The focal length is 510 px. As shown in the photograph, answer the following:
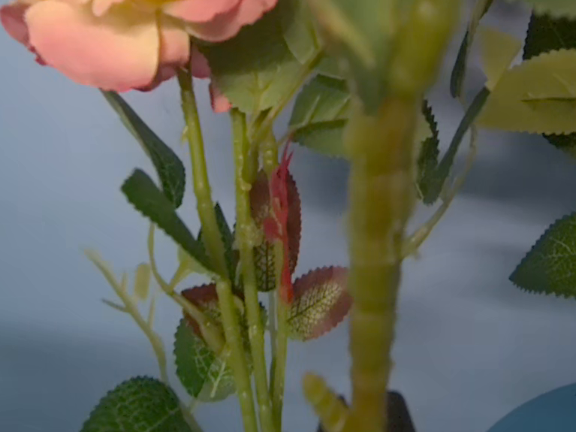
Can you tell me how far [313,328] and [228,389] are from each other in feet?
0.102

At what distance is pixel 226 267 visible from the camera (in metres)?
0.155

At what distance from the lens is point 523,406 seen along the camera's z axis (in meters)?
0.300

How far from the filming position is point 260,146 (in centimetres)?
14.4

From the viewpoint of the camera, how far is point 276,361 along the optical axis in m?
0.168

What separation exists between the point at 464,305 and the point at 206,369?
17.1cm

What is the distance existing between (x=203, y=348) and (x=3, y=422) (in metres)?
0.302

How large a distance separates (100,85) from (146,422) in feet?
0.271

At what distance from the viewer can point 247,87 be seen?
0.135m

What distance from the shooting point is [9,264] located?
35.0 centimetres

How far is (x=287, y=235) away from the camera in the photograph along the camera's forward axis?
0.157 meters

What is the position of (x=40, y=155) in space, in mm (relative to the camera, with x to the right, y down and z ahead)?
(-143, -35, 318)

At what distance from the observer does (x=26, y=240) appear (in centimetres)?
34.1

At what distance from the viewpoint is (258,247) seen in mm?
156

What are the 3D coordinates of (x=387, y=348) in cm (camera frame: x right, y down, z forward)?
(1.5, 1.8, 7.5)

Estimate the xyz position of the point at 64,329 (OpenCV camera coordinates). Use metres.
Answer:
(-0.140, 0.065, 0.356)
